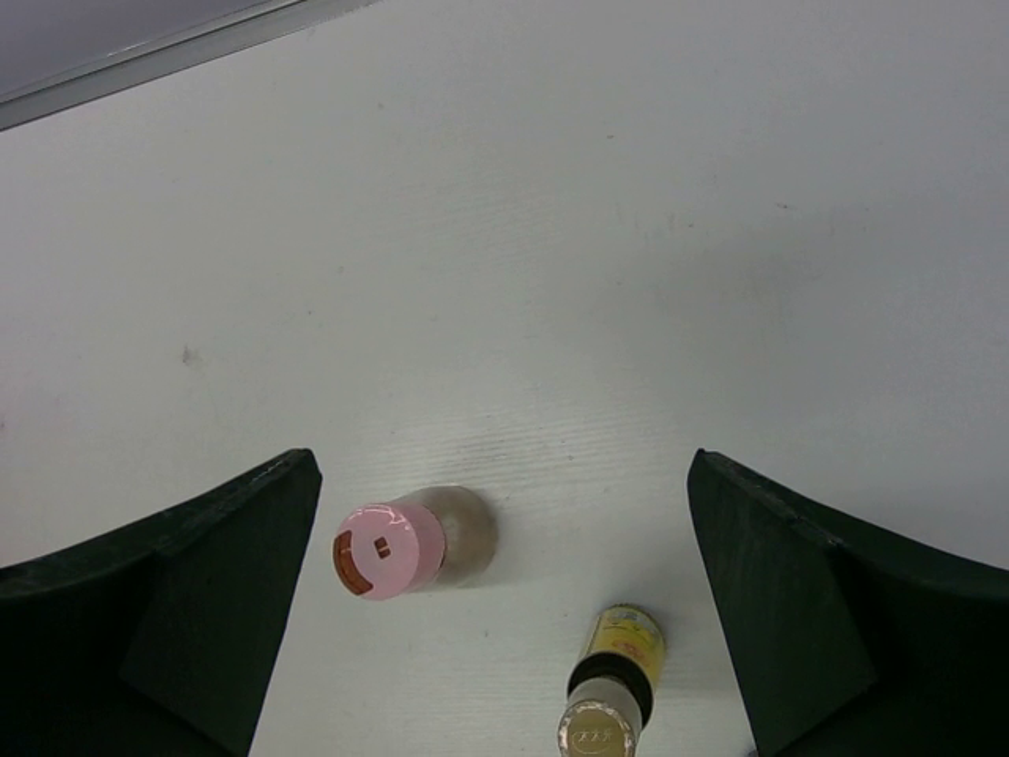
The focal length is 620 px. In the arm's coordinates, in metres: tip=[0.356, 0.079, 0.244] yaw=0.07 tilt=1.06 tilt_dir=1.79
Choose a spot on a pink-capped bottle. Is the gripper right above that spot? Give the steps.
Pink-capped bottle: at (432, 536)
Going straight down, the gripper lands at: (608, 481)
Gap right in the image ≈ -0.080 m
Gap up in the image ≈ -0.028 m
Image right, in the arm's axes = (cos(yaw), sin(yaw)) = (cos(0.07), sin(0.07)) = (0.998, 0.070)
Image up, in the arm's axes = (-sin(yaw), cos(yaw)) = (-0.070, 0.998)
Move = gap right × image right + gap up × image up = -0.080 × (0.998, 0.070) + (-0.028) × (-0.070, 0.998) = (-0.078, -0.034) m
New position = tip + move = (0.356, 0.079) + (-0.078, -0.034) = (0.278, 0.045) m
Distance to move = √((-0.078)² + (-0.034)²) = 0.085 m
Lined up (within 0.02 m)? 0.085 ≥ 0.02, so no
